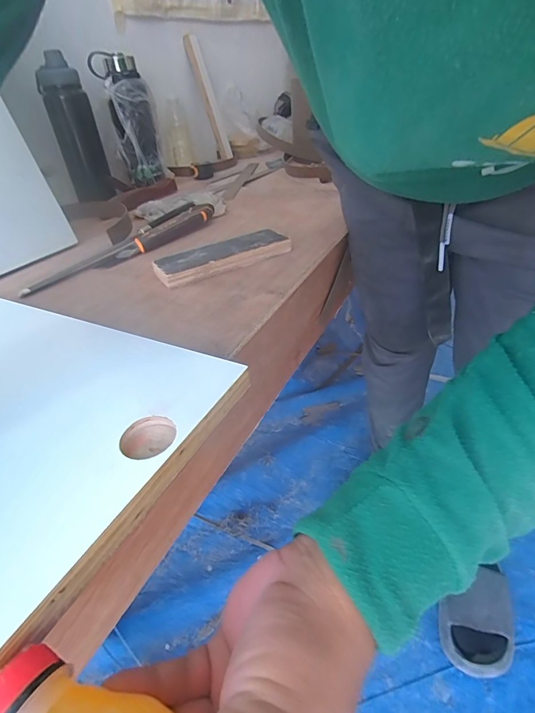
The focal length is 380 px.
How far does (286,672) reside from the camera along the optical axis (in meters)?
0.145

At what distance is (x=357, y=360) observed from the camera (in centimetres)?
132.7

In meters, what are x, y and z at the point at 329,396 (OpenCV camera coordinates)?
(0.193, 0.127, 1.181)

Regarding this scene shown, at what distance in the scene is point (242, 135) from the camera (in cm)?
119.1

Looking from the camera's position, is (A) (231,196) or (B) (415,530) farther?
(A) (231,196)

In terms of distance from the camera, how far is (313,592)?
0.169 m

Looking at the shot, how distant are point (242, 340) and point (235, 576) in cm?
63.8

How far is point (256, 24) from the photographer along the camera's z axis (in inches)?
48.11

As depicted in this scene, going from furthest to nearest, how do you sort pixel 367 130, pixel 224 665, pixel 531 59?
pixel 367 130, pixel 224 665, pixel 531 59

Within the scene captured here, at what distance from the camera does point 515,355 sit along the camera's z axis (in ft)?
0.737

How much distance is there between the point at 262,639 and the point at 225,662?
5.6cm

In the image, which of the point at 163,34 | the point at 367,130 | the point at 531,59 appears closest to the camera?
the point at 531,59

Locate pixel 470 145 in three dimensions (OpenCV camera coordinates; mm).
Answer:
(108, -112, 201)

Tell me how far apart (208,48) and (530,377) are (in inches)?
49.21

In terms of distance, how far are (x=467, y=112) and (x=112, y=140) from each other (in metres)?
0.844

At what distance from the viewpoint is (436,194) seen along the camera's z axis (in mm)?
372

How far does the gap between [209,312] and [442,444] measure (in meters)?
0.270

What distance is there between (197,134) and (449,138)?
3.542ft

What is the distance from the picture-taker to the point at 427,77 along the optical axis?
0.577 feet

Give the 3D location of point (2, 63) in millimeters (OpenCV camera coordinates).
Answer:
(-134, -148, 191)

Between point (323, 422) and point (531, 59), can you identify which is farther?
point (323, 422)

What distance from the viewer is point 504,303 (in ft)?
1.515

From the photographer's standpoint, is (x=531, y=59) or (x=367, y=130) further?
(x=367, y=130)
